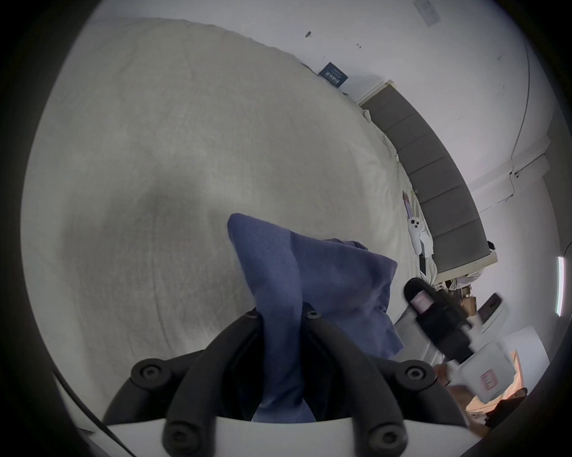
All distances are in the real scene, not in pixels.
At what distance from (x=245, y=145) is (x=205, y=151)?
5.2cm

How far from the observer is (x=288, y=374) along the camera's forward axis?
7.8 cm

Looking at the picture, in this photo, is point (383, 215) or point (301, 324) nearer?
point (301, 324)

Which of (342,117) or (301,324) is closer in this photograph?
(301,324)

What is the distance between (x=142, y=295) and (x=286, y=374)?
10.6 centimetres

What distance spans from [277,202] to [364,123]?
0.743 metres

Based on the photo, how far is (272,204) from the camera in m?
0.184

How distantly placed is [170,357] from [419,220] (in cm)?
70.3

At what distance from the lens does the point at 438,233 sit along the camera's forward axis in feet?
1.848

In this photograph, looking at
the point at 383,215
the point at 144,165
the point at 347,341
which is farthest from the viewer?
the point at 383,215

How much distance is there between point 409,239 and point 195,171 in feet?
1.991

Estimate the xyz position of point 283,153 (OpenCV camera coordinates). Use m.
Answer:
(-0.003, -0.103, 0.224)

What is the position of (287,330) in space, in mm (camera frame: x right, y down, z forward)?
(1, 56, 85)

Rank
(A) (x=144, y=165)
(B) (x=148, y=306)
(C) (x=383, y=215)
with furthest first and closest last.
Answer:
(C) (x=383, y=215) > (A) (x=144, y=165) > (B) (x=148, y=306)

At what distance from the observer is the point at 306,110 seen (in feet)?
1.064

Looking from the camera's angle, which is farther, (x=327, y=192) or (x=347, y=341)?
(x=327, y=192)

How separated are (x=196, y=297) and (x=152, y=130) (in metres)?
0.160

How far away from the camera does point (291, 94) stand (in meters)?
0.319

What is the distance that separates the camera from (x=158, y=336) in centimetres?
8.2

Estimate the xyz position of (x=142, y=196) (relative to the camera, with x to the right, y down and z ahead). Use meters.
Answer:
(-0.112, -0.025, 0.103)

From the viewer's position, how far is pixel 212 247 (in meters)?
0.130

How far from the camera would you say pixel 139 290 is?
85mm

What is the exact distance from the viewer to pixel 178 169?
0.422 feet
